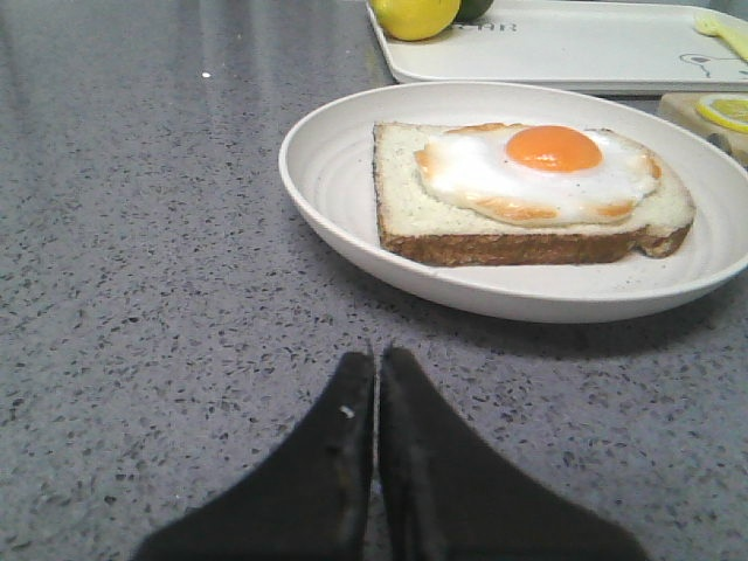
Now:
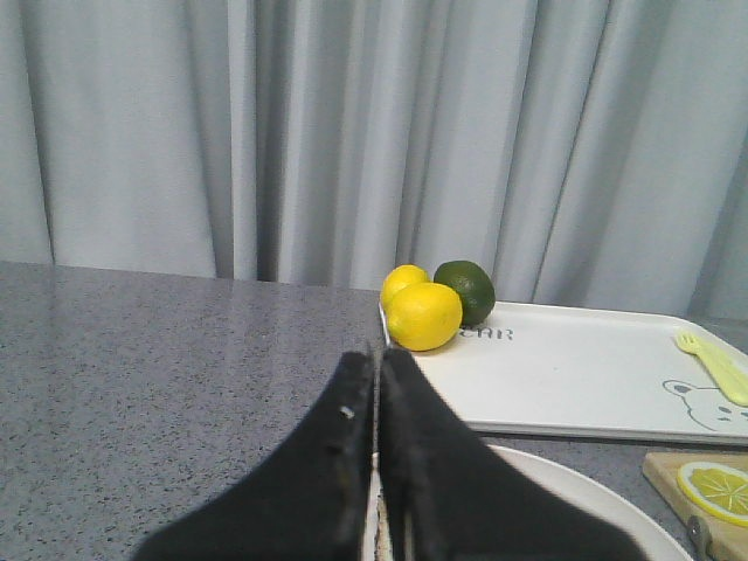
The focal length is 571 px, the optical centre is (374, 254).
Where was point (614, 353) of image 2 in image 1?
[628, 37]
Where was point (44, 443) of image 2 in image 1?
[1, 114]
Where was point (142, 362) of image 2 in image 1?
[101, 56]
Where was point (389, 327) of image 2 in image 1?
[378, 11]
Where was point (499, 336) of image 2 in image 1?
[502, 28]
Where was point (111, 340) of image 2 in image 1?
[65, 42]
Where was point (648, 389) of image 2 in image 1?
[664, 61]
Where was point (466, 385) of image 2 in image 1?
[466, 63]
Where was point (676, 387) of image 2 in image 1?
[694, 58]
